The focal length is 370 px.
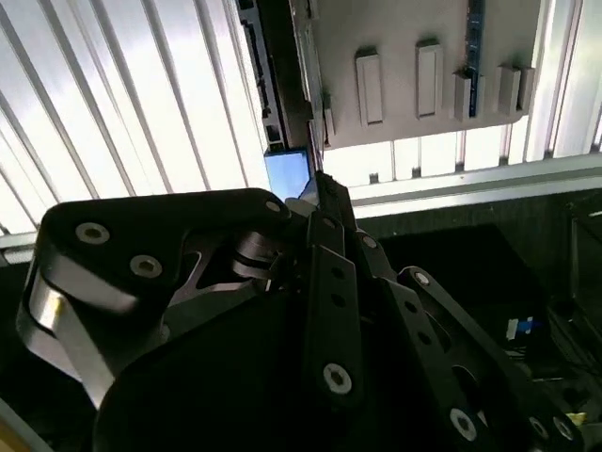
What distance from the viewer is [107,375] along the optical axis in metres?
0.068

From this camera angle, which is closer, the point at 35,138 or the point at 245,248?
the point at 245,248

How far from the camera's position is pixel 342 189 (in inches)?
6.38

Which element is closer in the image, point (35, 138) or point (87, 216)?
point (87, 216)

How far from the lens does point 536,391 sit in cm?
9.3

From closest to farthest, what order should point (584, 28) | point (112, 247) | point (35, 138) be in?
point (112, 247)
point (584, 28)
point (35, 138)

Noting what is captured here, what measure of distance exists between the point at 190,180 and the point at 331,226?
268mm

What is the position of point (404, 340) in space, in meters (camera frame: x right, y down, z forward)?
(0.024, 0.027, 0.085)

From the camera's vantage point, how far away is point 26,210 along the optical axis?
15.31 inches

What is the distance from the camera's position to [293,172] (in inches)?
7.13

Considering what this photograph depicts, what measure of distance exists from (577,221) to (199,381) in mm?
1401

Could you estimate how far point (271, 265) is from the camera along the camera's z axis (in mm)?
116

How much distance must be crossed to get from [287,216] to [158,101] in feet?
0.844

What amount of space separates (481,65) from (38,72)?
355 millimetres

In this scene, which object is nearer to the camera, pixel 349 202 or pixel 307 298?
pixel 307 298

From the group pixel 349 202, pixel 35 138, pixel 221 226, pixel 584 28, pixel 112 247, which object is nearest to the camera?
pixel 112 247

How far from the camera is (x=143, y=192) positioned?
0.373 m

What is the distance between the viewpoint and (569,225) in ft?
3.990

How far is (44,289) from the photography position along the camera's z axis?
7.7 centimetres

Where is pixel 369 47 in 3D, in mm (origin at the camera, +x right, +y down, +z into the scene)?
(53, -134, 283)

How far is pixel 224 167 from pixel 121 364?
0.298 metres

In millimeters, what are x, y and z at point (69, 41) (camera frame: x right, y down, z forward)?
(-187, -147, 299)

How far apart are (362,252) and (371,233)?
4.083 ft
